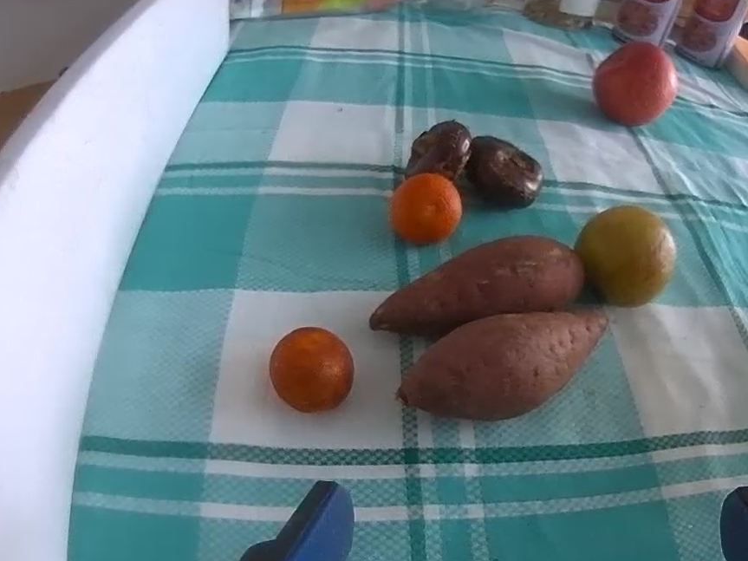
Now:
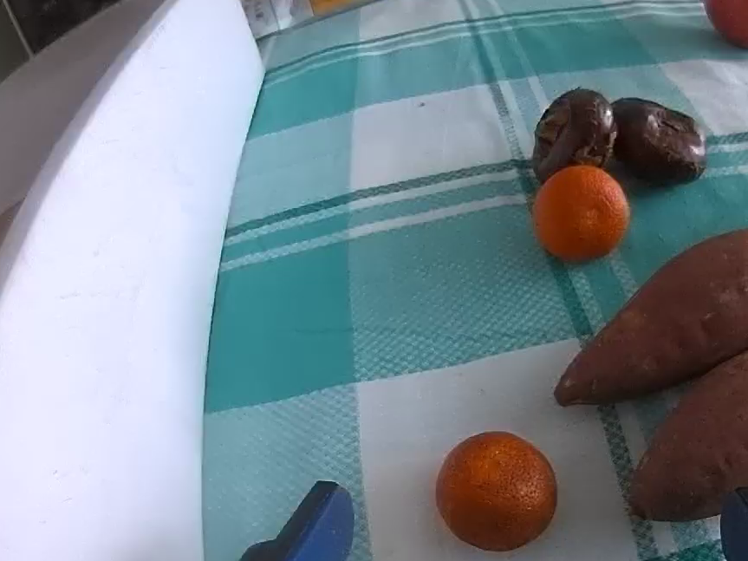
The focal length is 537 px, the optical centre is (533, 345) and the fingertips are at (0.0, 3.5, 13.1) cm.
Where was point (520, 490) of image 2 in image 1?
[325, 362]
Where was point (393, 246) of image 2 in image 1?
[287, 206]
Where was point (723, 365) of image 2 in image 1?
[488, 317]
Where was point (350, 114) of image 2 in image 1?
[284, 103]
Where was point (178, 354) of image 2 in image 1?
[109, 243]
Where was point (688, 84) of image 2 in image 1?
[552, 139]
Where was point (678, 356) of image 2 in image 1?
[457, 305]
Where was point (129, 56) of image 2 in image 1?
[141, 11]
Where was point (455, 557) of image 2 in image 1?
[272, 413]
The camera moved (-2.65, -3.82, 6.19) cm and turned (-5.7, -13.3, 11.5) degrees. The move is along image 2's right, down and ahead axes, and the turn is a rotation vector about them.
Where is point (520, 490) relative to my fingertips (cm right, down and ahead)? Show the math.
Match in image 1: (325, 362)
Lens distortion: small
Corrected for the turn = (325, 362) rotated by (5.7, 13.3, -11.5) degrees = (460, 336)
Disparity in y = 336 - 490 = -154 px
Pixels from centre = 336 - 345 = -9 px
Depth = (focal length × move down - pixels from centre × move ahead) / disparity = (537 × (-3.82) - (-9) × 6.19) / (-154) = (-2051.34 - (-55.71)) / (-154) = -1995.63 / (-154) = 13.0 cm
Right of the camera = (x - centre x) × depth / focal length = (520 - 533) × 13.0 / 537 = -0.3 cm
Down from the camera = (y - centre y) × depth / focal length = (490 - 345) × 13.0 / 537 = 3.5 cm
From the fingertips = (right, down, depth) - fingertips = (-0.3, 3.5, 13.0) - (0.0, 3.5, 13.1) = (-0.3, 0.0, -0.1) cm
Would closing now pinch that exact spot? yes
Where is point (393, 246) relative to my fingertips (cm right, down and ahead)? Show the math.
Match in image 1: (287, 206)
Lens distortion: too large to triangulate
Depth ≈ 20.8 cm
Right of the camera ≈ -5.6 cm
Down from the camera ≈ -4.0 cm
From the fingertips = (right, down, depth) - fingertips = (-5.6, -4.0, 20.8) - (0.0, 3.5, 13.1) = (-5.6, -7.5, 7.7) cm
Would closing now pinch that exact spot? no
